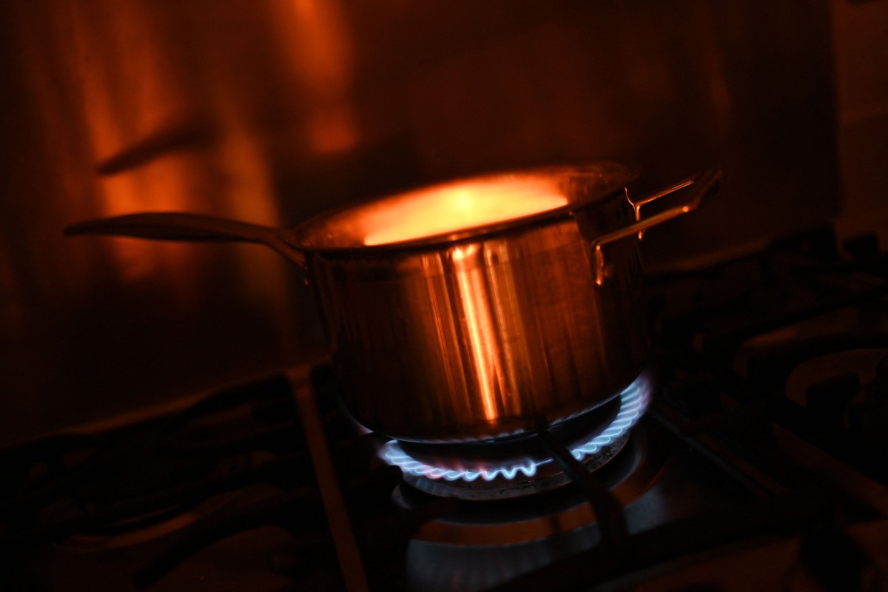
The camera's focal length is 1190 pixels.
Input: Tell me how much more distant the point at (463,154) is than the pan handle at (187,230). [cm] Round it. Format: JSON
Output: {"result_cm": 22}
Input: distance the saucepan at (470,293) and the gas burner at (521,454)
[cm] Round it. Format: JSON
Output: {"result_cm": 12}
Input: What's the camera depth reading for the saucepan at (470,293)? [cm] Round it. Format: JSON
Output: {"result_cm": 65}
Input: Check whether the point at (280,309) lies at a greater depth than the gas burner at (521,454). Format: JSON
Output: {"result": true}
Input: What's the spatial distance between the point at (866,468) and the pan handle at (187,230)? [cm] Round it. Format: JSON
Output: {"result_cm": 42}
